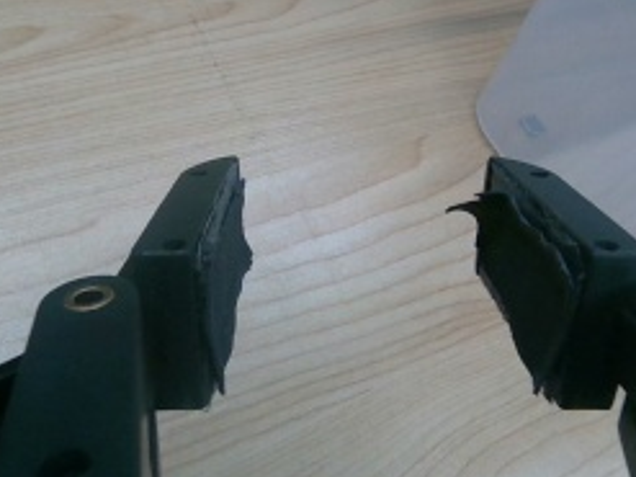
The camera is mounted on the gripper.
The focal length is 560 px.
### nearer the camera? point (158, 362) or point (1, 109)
point (158, 362)

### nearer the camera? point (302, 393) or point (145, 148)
point (302, 393)

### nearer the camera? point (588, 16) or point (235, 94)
point (588, 16)

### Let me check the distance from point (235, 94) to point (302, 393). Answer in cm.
~12.3 cm

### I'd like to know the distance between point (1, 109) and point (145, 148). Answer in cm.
~5.3 cm

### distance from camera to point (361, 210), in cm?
~21.1 cm

